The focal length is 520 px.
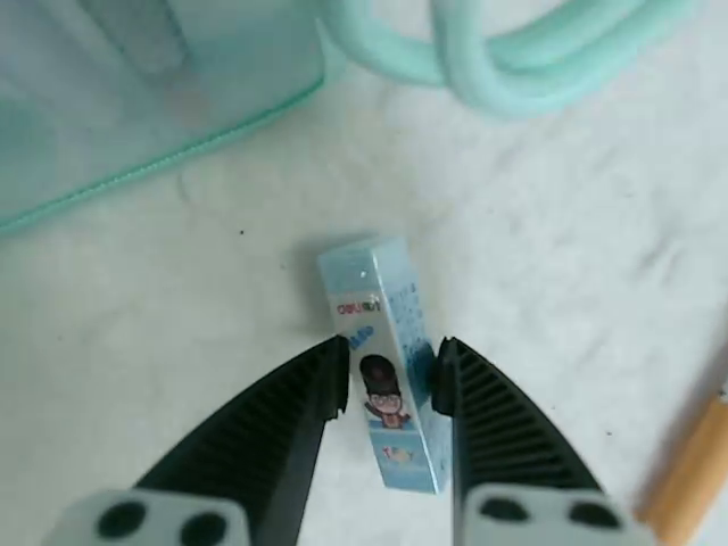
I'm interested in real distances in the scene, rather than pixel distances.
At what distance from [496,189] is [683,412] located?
100 millimetres

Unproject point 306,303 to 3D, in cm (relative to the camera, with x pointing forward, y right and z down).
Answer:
(16.0, -1.6, 1.2)

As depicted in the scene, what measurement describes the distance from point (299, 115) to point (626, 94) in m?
0.093

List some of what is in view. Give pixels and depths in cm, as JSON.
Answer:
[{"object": "small light-blue rectangular eraser", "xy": [381, 308], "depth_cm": 12.7}]

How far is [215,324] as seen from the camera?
15.9cm

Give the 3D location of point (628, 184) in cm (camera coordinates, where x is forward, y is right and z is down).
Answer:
(15.6, 8.1, -2.4)

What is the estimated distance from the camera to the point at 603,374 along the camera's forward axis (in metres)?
0.169

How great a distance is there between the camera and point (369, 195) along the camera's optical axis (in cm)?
15.3

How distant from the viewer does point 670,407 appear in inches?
6.77

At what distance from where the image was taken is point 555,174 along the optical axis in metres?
0.154

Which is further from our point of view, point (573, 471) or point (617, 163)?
point (617, 163)

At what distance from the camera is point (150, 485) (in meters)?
0.085

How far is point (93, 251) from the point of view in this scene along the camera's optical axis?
0.153 m

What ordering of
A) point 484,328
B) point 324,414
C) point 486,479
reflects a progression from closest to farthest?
point 486,479, point 324,414, point 484,328

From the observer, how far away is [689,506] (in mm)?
166

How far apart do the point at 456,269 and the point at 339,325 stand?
0.047 m

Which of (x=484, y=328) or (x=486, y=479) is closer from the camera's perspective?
(x=486, y=479)
